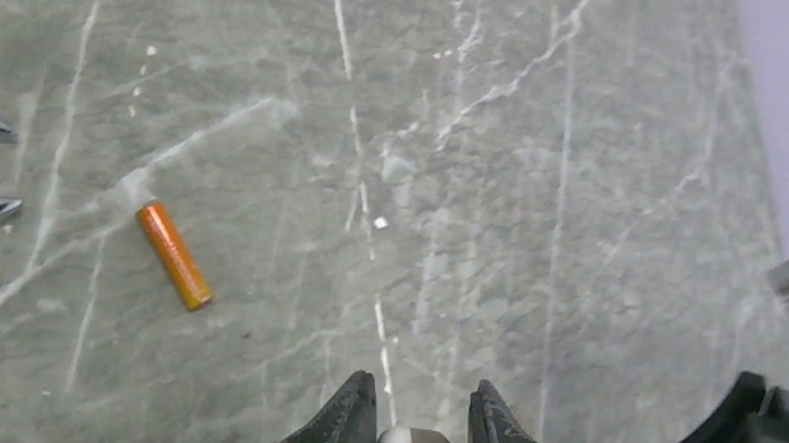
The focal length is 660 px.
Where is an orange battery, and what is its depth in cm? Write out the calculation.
Position in the image: (155, 220)
Endpoints: (145, 204), (201, 305)
Size in the image = √((201 - 145)² + (305 - 204)²) = 115 px
True size ≈ 4.3 cm
Depth = focal length × true size / size in the image = 660 × 4.3 / 115 = 24.7 cm
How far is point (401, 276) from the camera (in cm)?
34.4
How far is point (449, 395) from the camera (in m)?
0.35
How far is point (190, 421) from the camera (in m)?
0.26
